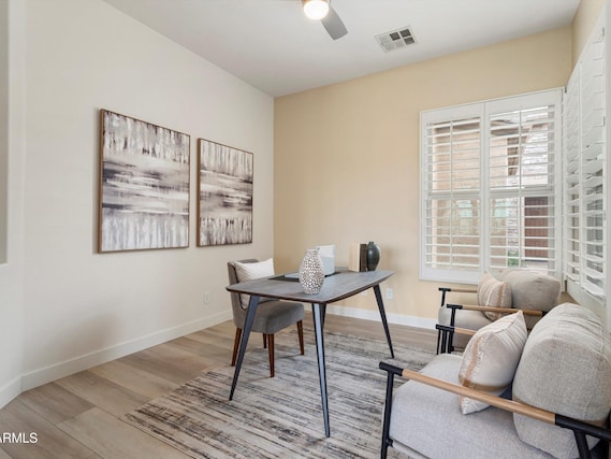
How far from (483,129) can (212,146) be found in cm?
296

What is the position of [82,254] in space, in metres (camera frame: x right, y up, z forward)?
(-1.80, -0.20, 2.62)

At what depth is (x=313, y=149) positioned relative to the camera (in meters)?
4.50

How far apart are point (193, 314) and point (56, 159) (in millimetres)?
1976

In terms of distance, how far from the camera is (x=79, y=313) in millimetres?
2606

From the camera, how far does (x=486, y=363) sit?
4.02 ft

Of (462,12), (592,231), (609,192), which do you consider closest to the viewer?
(609,192)

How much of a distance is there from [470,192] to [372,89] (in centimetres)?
174

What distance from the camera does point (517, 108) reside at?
326 cm

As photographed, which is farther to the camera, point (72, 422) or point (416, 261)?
point (416, 261)

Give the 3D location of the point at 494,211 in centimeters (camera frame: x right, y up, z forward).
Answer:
(193, 19, 335)

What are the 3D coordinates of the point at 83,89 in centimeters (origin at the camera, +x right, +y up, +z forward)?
(-178, 112, 261)

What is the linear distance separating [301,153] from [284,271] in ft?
5.62

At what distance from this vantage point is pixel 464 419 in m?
1.20

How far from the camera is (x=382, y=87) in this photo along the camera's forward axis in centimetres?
400

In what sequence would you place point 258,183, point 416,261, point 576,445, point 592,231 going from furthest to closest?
1. point 258,183
2. point 416,261
3. point 592,231
4. point 576,445

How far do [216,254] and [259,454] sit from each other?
98.9 inches

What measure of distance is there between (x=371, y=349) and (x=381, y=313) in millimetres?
394

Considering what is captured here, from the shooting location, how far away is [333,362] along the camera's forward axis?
2.78 meters

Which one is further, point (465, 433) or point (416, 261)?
point (416, 261)

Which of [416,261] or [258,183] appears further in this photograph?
[258,183]

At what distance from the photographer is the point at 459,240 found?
3534mm

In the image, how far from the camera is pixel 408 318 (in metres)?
3.81
